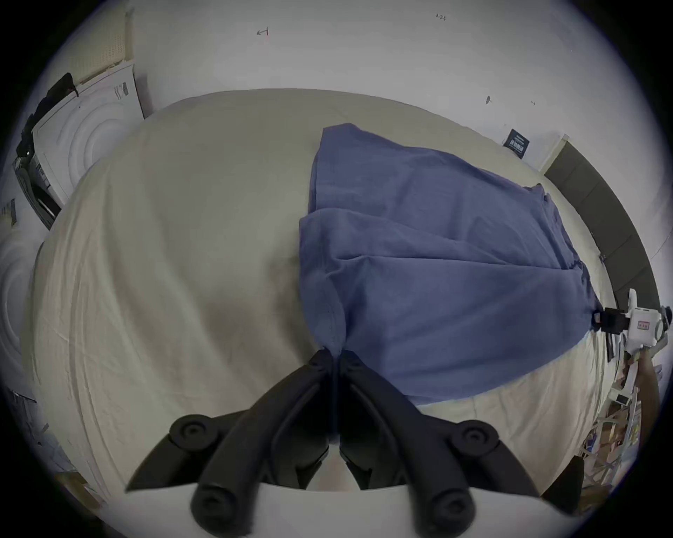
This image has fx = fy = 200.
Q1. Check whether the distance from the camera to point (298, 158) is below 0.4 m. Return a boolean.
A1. True

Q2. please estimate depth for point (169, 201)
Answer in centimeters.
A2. Somewhere near 17.3 cm.

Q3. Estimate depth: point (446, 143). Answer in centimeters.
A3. About 36.8 cm.

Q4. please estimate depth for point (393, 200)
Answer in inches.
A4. Approximately 8.7 in.

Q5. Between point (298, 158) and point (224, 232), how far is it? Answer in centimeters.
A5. Estimated: 14.2 cm.

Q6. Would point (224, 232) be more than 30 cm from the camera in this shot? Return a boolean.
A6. False

